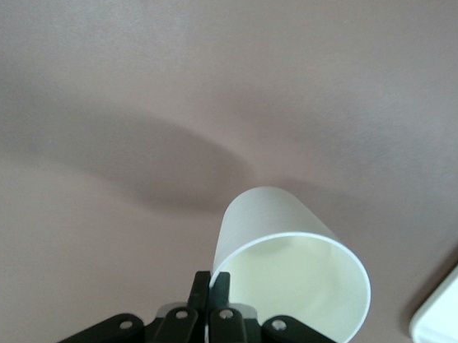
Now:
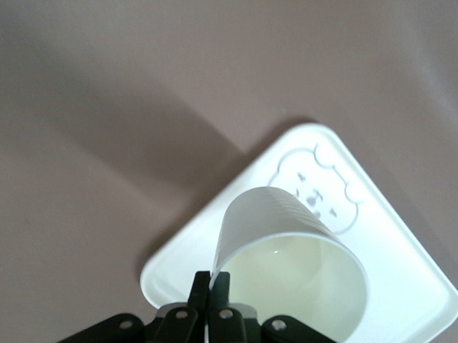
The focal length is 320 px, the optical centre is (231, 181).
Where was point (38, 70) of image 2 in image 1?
[310, 200]
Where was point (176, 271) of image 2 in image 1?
[438, 318]
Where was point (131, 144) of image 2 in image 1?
[387, 231]
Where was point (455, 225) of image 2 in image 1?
out of view
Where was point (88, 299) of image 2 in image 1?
out of view
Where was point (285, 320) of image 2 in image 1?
on the gripper
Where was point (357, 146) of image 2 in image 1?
out of view
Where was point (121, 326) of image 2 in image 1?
on the gripper
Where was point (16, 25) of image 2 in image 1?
[291, 175]
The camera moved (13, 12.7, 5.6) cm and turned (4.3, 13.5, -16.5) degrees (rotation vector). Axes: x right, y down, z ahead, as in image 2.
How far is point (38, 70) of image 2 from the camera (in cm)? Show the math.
Same point in image 1: (310, 200)
Lens distortion: small
With the camera's turn undone = (310, 200) rotated by (-4.3, -13.5, 16.5) degrees = (223, 234)
Disparity in x = 223 - 38 = 185 px
Pixels from centre = 223 - 231 = -8 px
Depth = (focal length * move right - pixels from centre * move ahead) / disparity = (320 * 13 - (-8) * 5.6) / 185 = (4160 - (-44.8)) / 185 = 4204.8 / 185 = 22.7 cm
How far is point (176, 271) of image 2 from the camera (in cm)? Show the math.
Same point in image 1: (438, 318)
Lens distortion: small
With the camera's turn undone = (438, 318) rotated by (-4.3, -13.5, 16.5) degrees = (305, 372)
Disparity in x = 305 - 176 = 129 px
Pixels from centre = 305 - 231 = 74 px
Depth = (focal length * move right - pixels from centre * move ahead) / disparity = (320 * 13 - 74 * 5.6) / 129 = (4160 - 414.4) / 129 = 3745.6 / 129 = 29.0 cm
